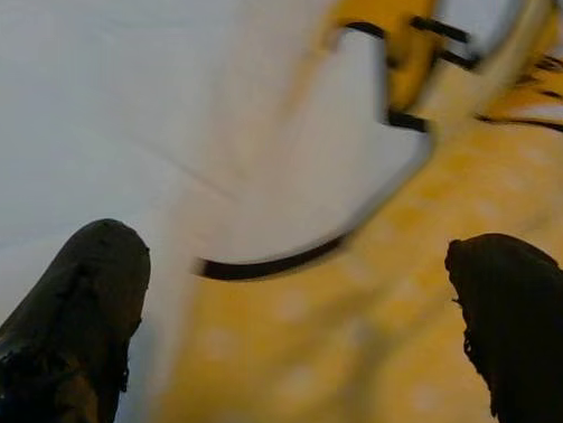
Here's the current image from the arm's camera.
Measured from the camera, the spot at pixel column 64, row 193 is 171 mm away.
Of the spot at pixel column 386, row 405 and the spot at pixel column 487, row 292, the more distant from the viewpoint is the spot at pixel column 386, row 405.
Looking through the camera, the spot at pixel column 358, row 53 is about 186 mm away.
